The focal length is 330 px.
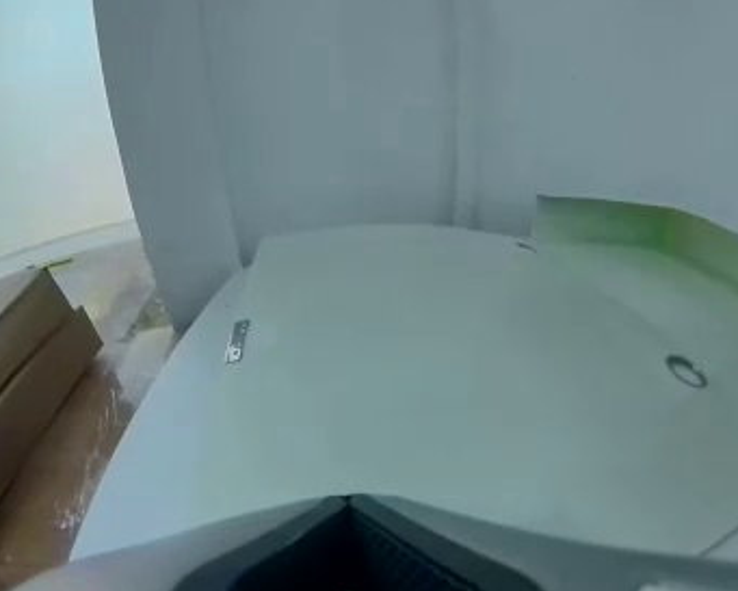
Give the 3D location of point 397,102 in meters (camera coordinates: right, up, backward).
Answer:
(0.033, 0.208, -0.331)

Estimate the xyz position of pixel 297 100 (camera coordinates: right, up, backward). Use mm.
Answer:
(-68, 197, -301)

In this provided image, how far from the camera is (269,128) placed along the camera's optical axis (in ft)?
0.99

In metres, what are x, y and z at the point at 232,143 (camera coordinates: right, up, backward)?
(-0.132, 0.154, -0.296)

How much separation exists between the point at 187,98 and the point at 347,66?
6.27 inches

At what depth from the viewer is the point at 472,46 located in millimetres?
328

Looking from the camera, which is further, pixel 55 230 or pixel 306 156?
pixel 55 230

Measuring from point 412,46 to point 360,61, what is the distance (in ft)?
0.20

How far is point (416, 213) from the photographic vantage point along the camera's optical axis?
390 millimetres

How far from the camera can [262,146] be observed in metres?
0.31

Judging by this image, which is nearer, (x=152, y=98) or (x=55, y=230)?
(x=152, y=98)

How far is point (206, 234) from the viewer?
309mm

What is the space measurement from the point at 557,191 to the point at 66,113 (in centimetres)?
84.8

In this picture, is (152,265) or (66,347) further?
(152,265)

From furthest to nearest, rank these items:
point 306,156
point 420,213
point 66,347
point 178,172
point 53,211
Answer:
1. point 53,211
2. point 420,213
3. point 306,156
4. point 178,172
5. point 66,347

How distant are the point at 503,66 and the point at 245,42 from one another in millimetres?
291

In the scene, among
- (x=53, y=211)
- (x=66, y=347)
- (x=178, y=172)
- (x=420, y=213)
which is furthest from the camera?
(x=53, y=211)

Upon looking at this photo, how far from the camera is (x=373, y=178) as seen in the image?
1.172 feet

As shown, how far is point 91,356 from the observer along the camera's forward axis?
249 millimetres

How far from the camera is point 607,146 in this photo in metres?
0.44

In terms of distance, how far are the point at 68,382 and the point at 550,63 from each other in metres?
0.65

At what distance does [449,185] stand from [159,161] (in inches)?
12.47

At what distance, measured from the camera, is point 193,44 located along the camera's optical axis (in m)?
0.24
